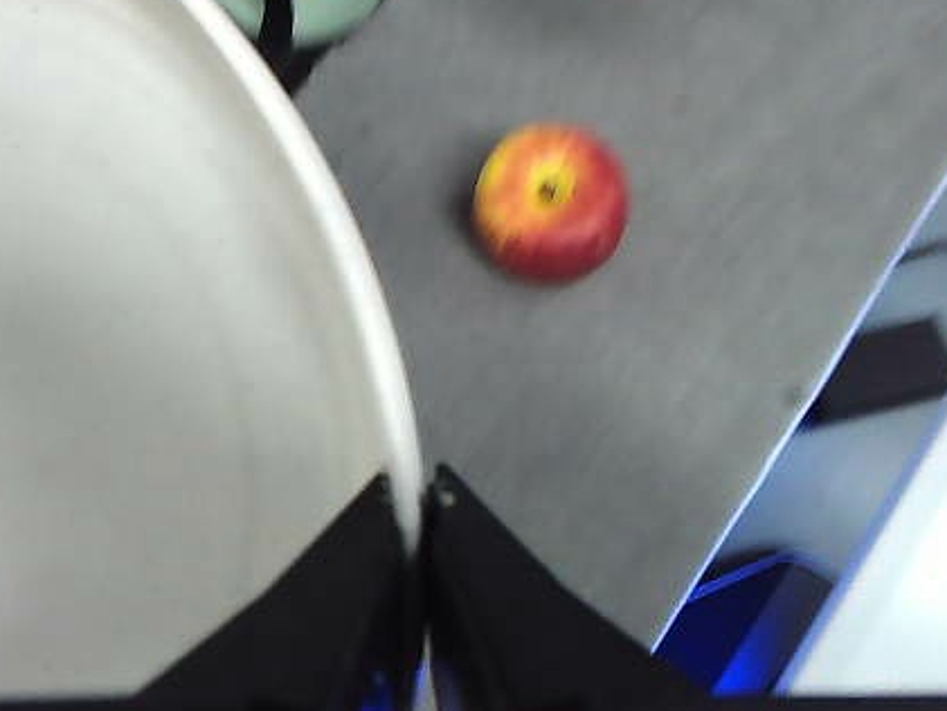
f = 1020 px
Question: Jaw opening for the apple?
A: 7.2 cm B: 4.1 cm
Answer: A

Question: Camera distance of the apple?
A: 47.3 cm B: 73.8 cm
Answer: A

